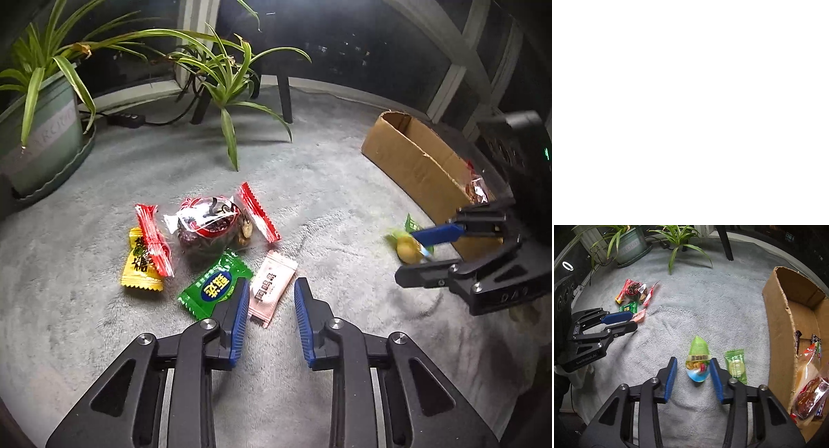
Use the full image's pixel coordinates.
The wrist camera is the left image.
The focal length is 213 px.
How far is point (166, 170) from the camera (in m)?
0.176
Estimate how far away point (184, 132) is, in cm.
21.6
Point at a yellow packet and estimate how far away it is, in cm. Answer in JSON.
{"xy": [137, 265], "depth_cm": 11.2}
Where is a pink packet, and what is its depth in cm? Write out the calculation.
Location: (272, 287)
Endpoints: (253, 317), (284, 255)
Apparent size = sqrt((284 - 253)^2 + (317 - 255)^2) = 69 px
True size: about 4.5 cm
Distance from the camera = focal length * true size / apparent size = 213 * 4.5 / 69 = 13.9 cm
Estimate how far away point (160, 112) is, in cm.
23.6
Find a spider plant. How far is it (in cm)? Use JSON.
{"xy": [224, 85], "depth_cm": 16.5}
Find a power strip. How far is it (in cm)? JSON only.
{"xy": [126, 118], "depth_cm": 20.6}
